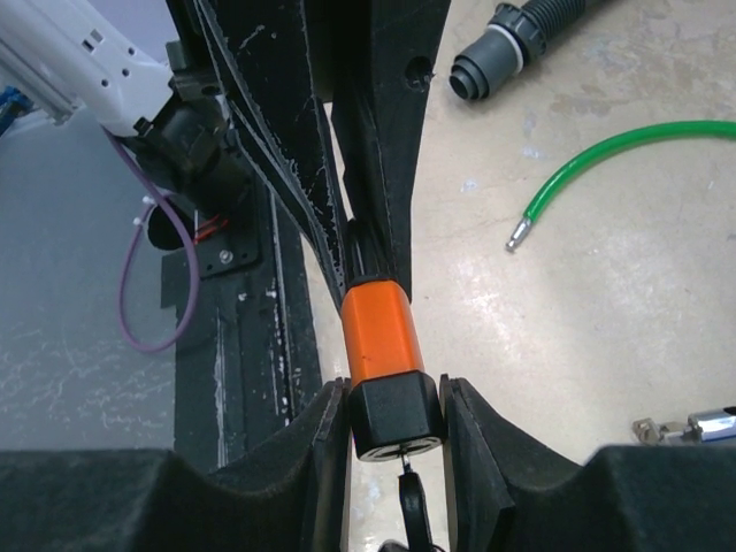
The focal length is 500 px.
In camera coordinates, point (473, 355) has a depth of 0.416 m.
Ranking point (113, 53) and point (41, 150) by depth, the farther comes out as point (41, 150).
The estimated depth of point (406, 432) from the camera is 0.114 m.
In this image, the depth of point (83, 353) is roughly 0.544 m.
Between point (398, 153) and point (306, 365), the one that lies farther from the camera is point (306, 365).
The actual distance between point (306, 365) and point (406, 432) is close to 0.358 m.
